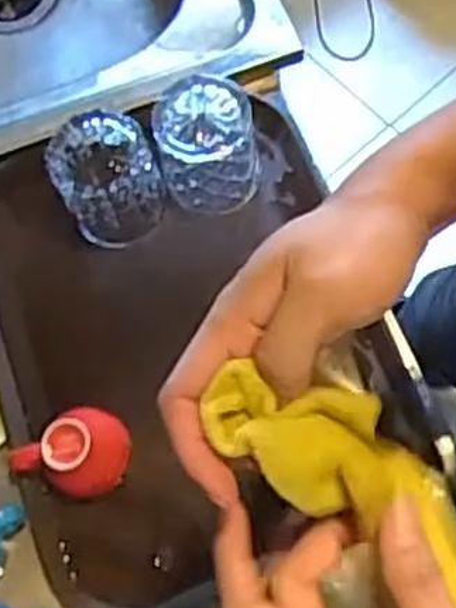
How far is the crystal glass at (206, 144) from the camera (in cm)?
75.3
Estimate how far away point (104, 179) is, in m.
0.715
